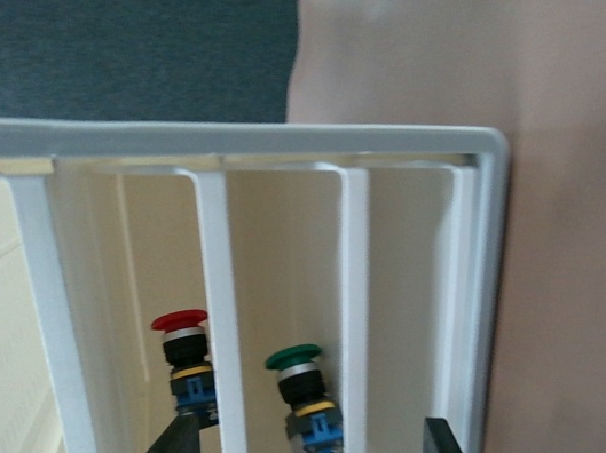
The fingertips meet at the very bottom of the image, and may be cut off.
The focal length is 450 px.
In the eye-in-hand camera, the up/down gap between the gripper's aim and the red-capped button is 2.3 cm up.
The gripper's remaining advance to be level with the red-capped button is 13.4 cm.
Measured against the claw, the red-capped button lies left.
